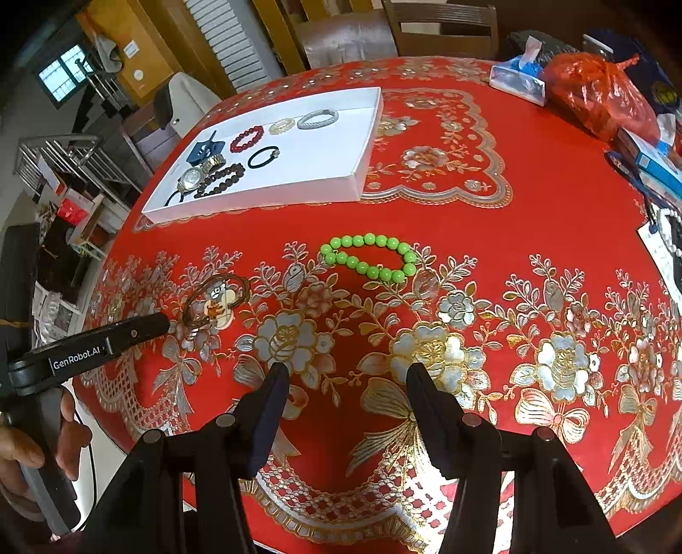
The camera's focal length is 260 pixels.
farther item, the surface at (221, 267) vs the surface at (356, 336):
The surface at (221, 267).
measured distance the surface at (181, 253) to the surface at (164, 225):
10.0 cm.
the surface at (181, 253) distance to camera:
27.0 cm.
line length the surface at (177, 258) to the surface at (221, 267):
8.8 cm.
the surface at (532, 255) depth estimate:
16.8 cm.
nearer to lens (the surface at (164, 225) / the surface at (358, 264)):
The surface at (358, 264).
